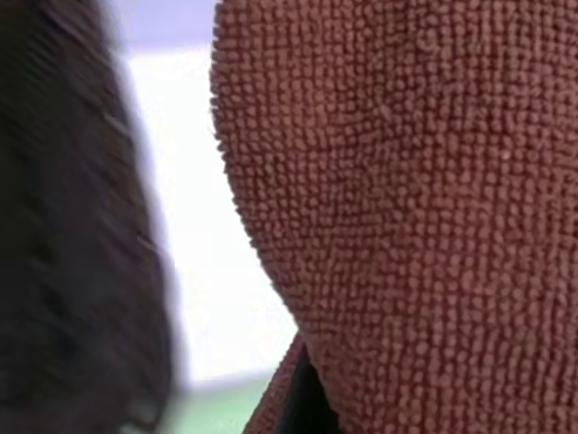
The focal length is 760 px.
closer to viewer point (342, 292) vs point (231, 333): point (342, 292)
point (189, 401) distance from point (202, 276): 6 centimeters
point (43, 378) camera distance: 30 centimeters
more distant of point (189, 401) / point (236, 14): point (189, 401)
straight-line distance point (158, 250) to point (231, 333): 11 centimeters
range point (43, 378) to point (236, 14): 25 centimeters
